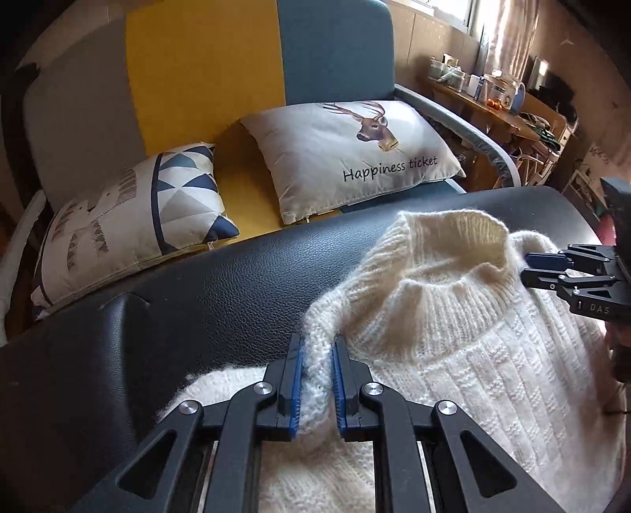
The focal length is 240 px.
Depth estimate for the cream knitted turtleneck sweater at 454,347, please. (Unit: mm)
124 millimetres
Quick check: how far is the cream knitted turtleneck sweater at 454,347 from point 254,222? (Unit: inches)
15.4 inches
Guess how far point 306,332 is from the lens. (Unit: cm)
12.1 centimetres
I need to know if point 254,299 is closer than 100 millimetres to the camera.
No
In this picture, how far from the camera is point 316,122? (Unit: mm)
439 millimetres
